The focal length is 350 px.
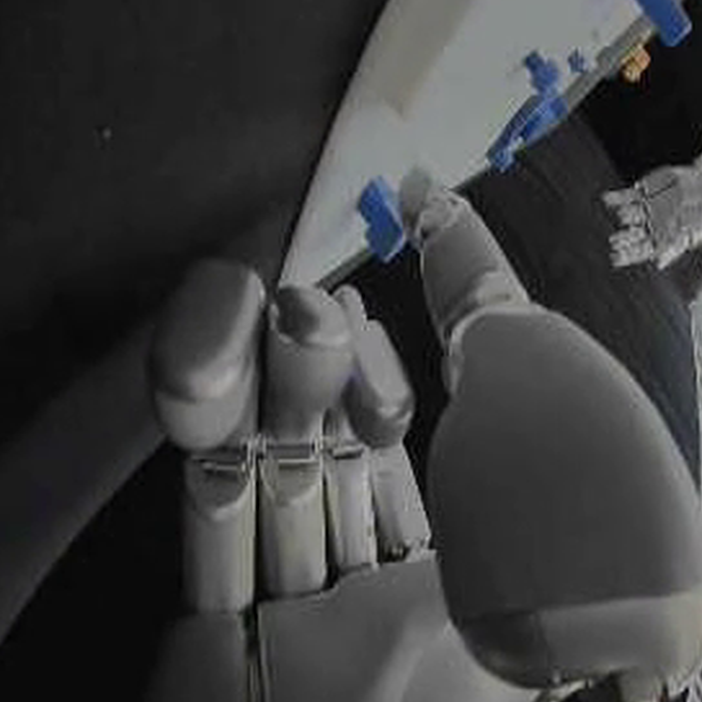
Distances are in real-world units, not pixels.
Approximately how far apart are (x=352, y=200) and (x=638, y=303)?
200.9 centimetres

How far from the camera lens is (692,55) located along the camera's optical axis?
49.23 inches

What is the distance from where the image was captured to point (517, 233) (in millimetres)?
1078

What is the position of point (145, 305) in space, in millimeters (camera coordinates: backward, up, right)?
(-93, 10, -60)

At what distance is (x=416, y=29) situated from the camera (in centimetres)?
7.0

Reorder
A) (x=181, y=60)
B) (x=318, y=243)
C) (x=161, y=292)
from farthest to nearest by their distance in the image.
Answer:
(x=318, y=243) → (x=161, y=292) → (x=181, y=60)

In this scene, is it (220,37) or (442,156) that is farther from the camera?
(442,156)

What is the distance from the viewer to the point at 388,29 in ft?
0.239

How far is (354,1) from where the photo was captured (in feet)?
0.210

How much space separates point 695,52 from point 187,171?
304.6cm

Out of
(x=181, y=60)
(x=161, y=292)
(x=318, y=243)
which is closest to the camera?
(x=181, y=60)

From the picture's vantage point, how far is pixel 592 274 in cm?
125.0

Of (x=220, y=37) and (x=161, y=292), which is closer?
(x=220, y=37)

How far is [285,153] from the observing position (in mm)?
95

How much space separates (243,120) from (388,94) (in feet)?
0.125

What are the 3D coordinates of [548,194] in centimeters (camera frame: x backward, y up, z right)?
(-128.6, 56.1, 83.7)

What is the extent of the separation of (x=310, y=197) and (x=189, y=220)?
0.049 meters

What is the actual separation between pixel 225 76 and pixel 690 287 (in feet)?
12.088

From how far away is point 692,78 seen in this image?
4.342ft

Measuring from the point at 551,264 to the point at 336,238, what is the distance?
121.7 cm

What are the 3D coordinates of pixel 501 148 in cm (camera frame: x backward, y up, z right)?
(-26.5, 14.5, 12.6)

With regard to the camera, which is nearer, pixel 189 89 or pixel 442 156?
pixel 189 89

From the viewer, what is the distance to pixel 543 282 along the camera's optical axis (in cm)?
105.8
